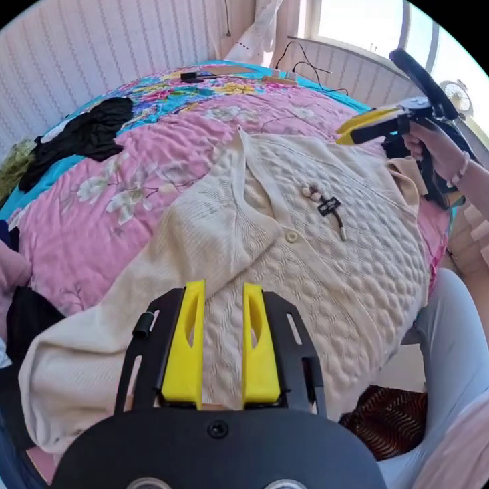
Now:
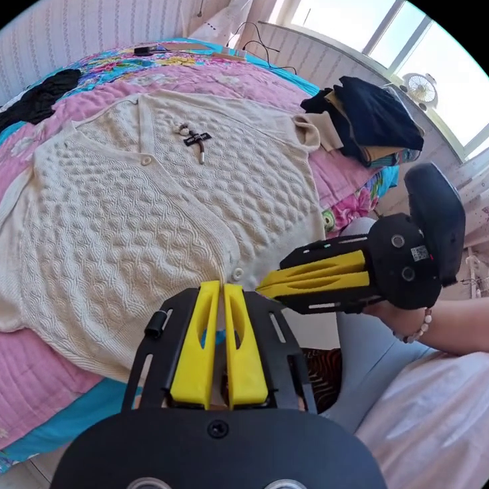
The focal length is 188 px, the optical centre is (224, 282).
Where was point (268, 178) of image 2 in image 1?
[397, 253]
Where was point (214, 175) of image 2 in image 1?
[358, 255]
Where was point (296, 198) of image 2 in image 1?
[415, 271]
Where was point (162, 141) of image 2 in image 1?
[295, 207]
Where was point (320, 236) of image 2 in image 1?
[424, 300]
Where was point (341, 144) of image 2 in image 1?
[426, 191]
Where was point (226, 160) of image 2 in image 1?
[362, 235]
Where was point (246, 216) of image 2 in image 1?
[391, 301]
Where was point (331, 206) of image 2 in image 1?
[429, 264]
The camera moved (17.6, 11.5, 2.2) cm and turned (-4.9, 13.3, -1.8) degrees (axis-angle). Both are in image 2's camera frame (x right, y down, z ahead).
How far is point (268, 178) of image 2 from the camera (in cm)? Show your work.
In image 1: (397, 253)
Lens distortion: too large to triangulate
Estimated depth ≈ 29.6 cm
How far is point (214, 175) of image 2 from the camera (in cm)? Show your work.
In image 1: (358, 255)
Lens distortion: too large to triangulate
Estimated depth ≈ 28.0 cm
